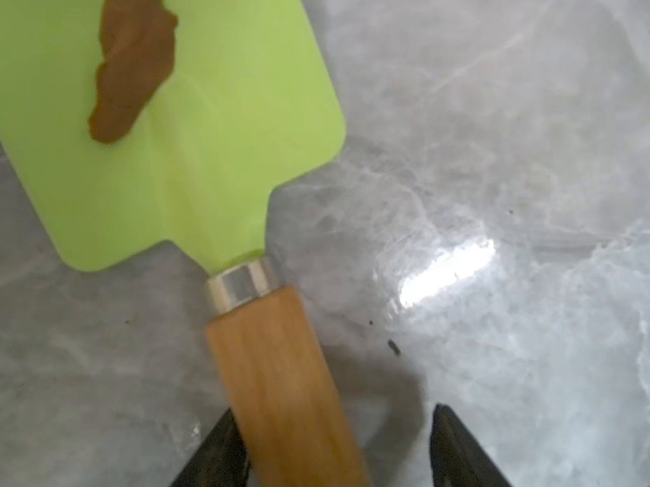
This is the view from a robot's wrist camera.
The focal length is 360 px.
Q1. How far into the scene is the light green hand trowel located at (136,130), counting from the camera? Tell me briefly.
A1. Depth: 84 mm.

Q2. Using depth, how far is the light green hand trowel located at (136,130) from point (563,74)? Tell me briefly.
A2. Best guess: 110 mm.

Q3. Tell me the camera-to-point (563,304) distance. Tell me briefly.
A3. Its depth is about 103 mm.

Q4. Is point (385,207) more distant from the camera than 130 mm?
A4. No.

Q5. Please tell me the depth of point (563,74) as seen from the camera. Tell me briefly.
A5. 93 mm from the camera.

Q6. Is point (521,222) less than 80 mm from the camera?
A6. No.

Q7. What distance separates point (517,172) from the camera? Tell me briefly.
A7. Somewhere near 96 mm.

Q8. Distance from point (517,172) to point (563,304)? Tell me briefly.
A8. They're about 39 mm apart.

